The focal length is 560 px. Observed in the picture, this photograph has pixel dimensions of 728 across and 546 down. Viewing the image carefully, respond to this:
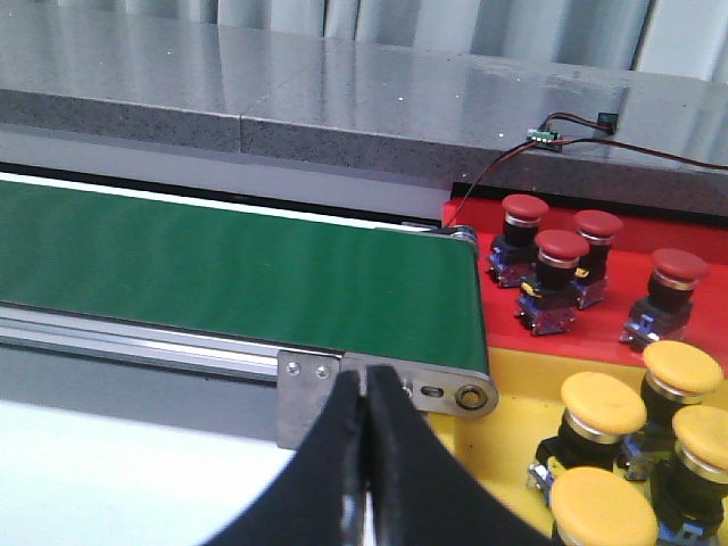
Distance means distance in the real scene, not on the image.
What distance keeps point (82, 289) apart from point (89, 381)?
7.1 centimetres

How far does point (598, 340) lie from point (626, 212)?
18.6 centimetres

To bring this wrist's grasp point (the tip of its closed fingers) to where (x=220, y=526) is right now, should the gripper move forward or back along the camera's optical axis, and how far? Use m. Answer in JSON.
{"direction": "forward", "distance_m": 0.162}

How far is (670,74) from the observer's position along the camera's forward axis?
1069 millimetres

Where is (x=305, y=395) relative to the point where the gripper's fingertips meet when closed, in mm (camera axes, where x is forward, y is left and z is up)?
(185, 32, -41)

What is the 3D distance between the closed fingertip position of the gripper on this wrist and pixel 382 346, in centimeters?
18.4

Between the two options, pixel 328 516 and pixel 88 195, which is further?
pixel 88 195

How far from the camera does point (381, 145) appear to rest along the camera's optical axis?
0.55m

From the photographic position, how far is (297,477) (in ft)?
0.25

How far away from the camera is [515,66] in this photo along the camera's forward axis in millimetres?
987

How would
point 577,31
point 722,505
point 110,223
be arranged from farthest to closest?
point 577,31 → point 110,223 → point 722,505

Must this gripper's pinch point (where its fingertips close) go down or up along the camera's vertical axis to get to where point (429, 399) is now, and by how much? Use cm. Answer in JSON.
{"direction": "down", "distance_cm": 4.1}

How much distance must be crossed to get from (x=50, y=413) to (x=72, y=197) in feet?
0.56

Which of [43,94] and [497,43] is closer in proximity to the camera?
[43,94]

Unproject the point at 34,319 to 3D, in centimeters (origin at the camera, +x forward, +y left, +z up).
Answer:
(30.3, 17.5, -3.2)

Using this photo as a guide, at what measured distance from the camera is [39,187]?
436 mm

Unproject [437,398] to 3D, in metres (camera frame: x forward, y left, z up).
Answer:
(0.291, -0.040, -0.072)

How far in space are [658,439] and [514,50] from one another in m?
0.97

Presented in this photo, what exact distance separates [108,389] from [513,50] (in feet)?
3.35

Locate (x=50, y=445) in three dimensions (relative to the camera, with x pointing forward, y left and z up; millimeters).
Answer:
(310, 170, -102)

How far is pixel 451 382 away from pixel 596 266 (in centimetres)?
22.9

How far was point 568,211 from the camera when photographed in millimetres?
564

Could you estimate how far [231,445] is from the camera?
1.054 ft

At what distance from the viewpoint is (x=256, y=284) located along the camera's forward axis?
341 millimetres

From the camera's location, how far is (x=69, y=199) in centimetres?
42.2

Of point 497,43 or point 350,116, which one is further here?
point 497,43

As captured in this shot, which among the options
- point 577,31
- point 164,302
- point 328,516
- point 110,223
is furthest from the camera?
point 577,31
